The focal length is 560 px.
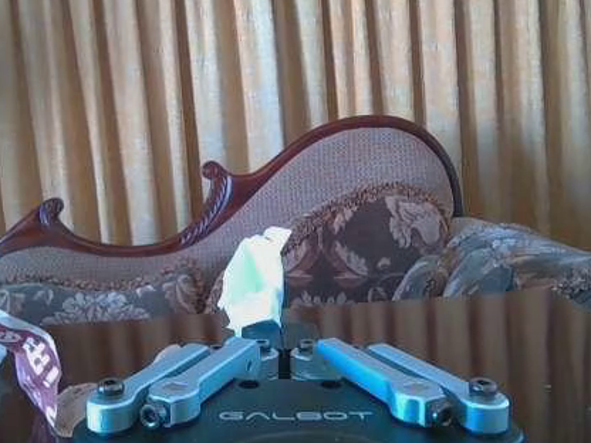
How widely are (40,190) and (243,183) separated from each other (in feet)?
3.502

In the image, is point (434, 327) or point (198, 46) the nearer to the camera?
point (434, 327)

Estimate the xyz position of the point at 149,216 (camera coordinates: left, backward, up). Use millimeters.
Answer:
(631, -2366, 22)

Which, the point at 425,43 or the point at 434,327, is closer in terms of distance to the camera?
the point at 434,327

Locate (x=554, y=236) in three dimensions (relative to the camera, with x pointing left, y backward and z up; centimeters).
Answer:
(-110.2, -246.7, -6.2)

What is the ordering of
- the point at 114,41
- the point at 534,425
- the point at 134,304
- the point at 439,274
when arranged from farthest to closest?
the point at 114,41, the point at 134,304, the point at 439,274, the point at 534,425

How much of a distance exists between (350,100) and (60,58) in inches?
49.31

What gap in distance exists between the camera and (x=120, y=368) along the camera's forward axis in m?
0.526

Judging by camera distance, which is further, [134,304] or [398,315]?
[134,304]

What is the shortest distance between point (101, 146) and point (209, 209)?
0.778 m

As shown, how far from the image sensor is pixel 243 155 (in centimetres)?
236.9

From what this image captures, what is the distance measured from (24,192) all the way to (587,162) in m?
2.443

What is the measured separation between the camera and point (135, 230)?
7.870 ft

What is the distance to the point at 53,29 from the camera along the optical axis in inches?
88.73

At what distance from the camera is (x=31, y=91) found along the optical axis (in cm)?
228.9

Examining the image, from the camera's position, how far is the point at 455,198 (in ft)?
6.117

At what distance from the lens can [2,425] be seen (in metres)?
0.427

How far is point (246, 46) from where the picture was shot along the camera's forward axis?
7.499ft

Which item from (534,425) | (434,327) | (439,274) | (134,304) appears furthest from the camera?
(134,304)

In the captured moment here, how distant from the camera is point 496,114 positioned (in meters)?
2.421

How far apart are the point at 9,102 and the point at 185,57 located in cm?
79.3

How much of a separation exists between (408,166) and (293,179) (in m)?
0.367

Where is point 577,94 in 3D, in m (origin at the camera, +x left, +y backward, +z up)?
(-1.191, -2.434, 0.542)
